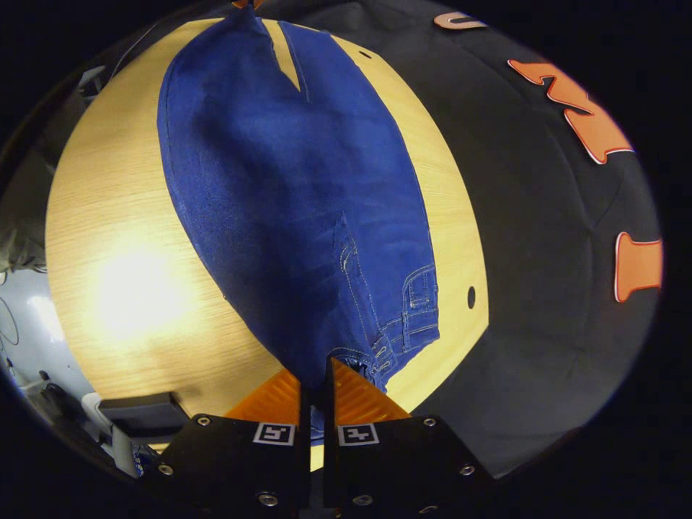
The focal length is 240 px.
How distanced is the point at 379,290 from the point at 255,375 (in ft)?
0.47

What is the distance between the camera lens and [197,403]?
0.377ft

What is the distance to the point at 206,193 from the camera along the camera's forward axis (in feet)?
0.42

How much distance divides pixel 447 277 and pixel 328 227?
24.5 centimetres

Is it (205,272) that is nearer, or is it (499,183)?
(205,272)

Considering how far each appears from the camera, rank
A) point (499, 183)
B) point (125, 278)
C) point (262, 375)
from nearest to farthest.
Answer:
point (125, 278) → point (262, 375) → point (499, 183)

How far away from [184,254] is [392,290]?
0.20 metres

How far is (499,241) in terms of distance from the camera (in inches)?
17.23

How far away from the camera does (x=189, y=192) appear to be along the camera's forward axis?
4.80 inches

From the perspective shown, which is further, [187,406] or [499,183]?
[499,183]

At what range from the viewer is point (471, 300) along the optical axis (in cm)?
41.8

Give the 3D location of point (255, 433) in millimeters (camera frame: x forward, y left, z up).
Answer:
(49, 26, -63)

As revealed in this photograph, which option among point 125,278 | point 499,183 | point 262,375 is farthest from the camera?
point 499,183

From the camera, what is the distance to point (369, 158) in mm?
246

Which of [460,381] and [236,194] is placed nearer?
[236,194]

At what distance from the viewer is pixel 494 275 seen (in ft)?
1.52

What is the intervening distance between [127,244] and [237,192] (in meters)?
0.09

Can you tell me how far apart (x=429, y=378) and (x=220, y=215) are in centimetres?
36.4

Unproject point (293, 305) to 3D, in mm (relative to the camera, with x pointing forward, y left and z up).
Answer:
(160, 37, -38)

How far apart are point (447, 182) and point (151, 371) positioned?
53.1cm

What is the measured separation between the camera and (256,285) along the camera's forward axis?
148 millimetres

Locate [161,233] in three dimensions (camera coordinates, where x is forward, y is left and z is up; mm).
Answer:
(121, 126, 22)

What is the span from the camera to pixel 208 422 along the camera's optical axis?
48 mm
